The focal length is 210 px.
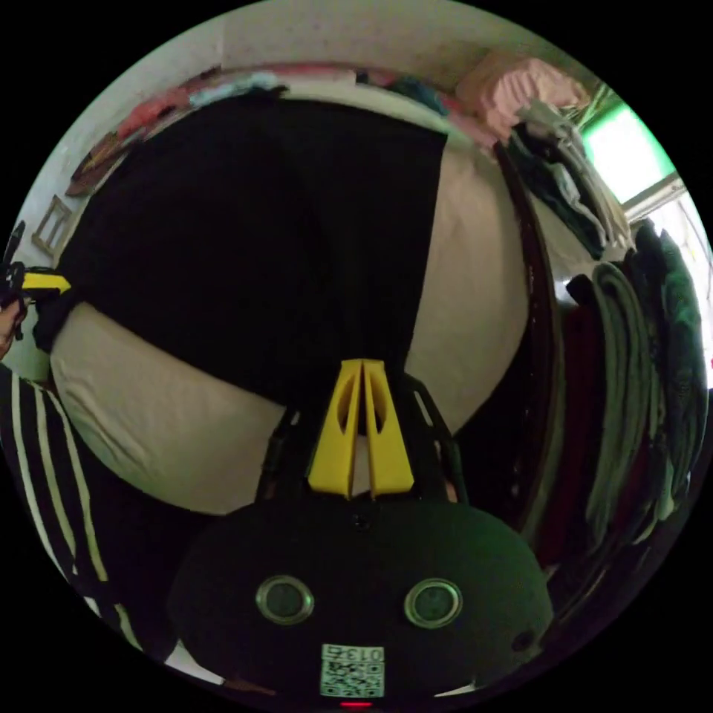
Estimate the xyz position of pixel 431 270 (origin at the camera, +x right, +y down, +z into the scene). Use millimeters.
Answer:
(93, -118, 240)

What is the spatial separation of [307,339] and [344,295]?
61mm

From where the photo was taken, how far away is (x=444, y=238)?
0.251 meters

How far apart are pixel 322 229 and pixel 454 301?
18.7 centimetres

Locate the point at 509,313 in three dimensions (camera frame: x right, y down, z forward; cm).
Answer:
(23.1, -7.6, 26.1)

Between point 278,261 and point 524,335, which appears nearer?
point 278,261

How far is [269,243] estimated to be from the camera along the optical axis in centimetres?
20.6

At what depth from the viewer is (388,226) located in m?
0.233

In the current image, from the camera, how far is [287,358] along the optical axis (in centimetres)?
20.2

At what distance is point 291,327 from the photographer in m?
0.206

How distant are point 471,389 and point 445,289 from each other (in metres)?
0.131

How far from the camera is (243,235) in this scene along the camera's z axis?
201 millimetres

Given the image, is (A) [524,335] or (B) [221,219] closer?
(B) [221,219]

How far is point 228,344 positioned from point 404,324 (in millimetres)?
192

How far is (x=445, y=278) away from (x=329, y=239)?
15.4 centimetres

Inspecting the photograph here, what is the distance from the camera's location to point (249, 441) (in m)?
0.186

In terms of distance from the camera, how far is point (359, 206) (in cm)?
22.8

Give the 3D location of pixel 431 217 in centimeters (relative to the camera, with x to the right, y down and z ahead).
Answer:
(10.8, -21.1, 24.8)

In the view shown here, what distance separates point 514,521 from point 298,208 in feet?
1.627

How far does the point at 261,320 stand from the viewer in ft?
0.658

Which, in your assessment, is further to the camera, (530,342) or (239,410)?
(530,342)
